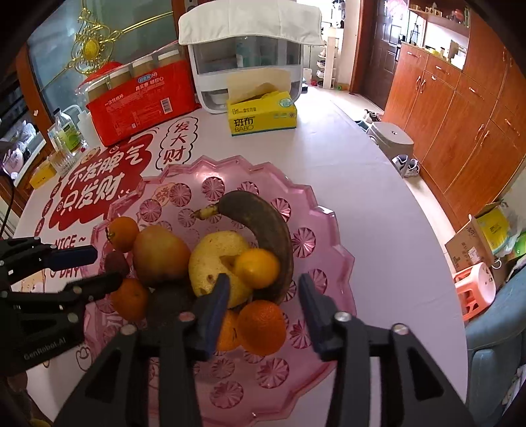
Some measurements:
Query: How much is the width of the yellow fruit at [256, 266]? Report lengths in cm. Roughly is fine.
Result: ~3 cm
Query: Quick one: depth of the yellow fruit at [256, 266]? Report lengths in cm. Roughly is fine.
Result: ~15 cm
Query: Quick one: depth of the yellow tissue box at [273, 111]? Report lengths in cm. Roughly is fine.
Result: ~33 cm
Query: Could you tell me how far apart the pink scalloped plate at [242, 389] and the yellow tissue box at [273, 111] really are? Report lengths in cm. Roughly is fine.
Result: ~41 cm
